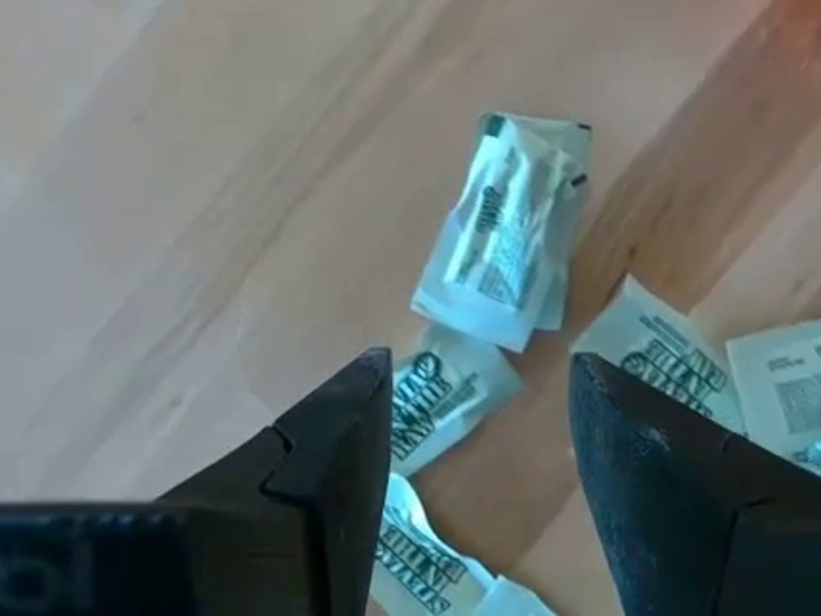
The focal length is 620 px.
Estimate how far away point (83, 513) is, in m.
0.035
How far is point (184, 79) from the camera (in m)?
0.182
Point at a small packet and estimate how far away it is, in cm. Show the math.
Location: (456, 379)
Endpoints: (404, 360), (466, 433)
Size in pixels = √((466 − 404)² + (433 − 360)²) = 96 px
Actual size ≈ 2.9 cm
Distance from the camera = focal length × actual size / size in pixels = 620 × 2.9 / 96 = 18.7 cm
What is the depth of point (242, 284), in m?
0.188
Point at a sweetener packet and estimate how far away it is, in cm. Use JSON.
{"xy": [431, 580], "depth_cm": 19.3}
